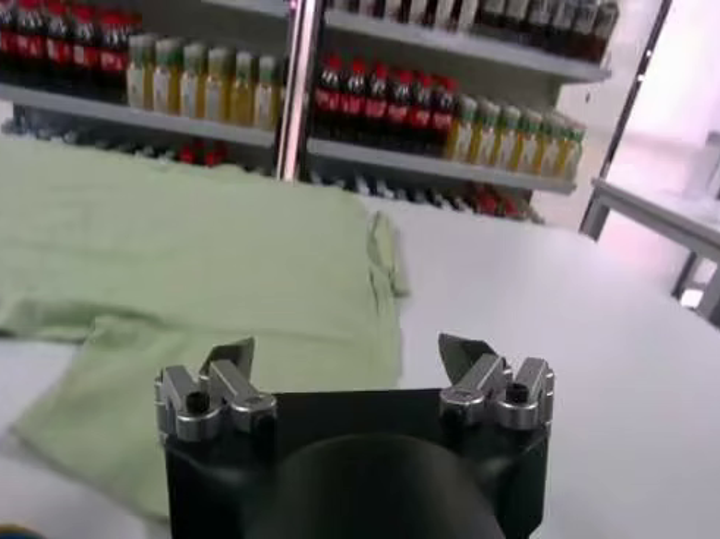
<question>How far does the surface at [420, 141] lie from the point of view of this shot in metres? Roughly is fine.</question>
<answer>Roughly 1.5 m</answer>
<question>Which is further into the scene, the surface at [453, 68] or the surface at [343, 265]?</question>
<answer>The surface at [453, 68]</answer>
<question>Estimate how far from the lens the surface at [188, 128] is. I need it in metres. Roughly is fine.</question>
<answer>Roughly 1.4 m</answer>
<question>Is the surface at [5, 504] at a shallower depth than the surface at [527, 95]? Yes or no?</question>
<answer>Yes</answer>
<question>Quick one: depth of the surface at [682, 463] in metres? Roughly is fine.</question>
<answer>Roughly 0.3 m</answer>
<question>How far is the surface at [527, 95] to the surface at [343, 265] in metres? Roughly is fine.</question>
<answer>Roughly 1.6 m</answer>
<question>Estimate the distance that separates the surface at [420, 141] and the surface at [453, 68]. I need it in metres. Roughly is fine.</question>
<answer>Roughly 0.4 m</answer>
